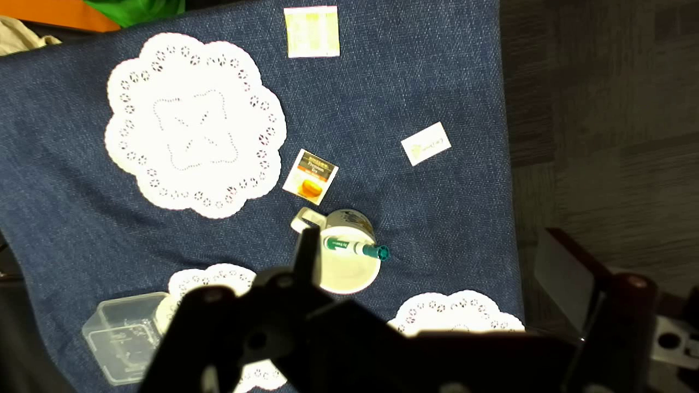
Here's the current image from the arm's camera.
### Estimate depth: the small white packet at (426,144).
Its depth is about 21.5in.

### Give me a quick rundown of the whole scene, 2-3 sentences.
A dark blue cloth is spread out with white lacy doilies, a few small packets or cards, a light-colored mug with a green and white marker across it, and a clear plastic container. Dark gripper parts block the bottom of the view. Dark flooring shows on the right, with some orange and green items at the top left.

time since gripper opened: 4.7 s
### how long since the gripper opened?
The gripper opened 4.7 s ago.

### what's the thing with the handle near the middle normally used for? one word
Drinking

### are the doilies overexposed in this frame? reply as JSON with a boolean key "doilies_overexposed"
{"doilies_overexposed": true}

